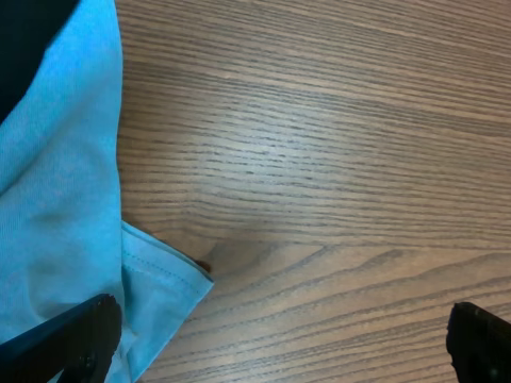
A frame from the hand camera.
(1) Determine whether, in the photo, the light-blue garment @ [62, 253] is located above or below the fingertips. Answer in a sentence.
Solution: The light-blue garment @ [62, 253] appears above the fingertips in the photo.
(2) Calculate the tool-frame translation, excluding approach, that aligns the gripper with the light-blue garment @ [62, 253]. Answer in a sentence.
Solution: Move 10.5 cm left and 2.5 cm down.
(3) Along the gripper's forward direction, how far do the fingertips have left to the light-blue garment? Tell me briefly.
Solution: About 6.1 cm, forward only.
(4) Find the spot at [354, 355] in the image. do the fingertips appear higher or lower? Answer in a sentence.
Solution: In the image, the fingertips appear higher than the spot at [354, 355].
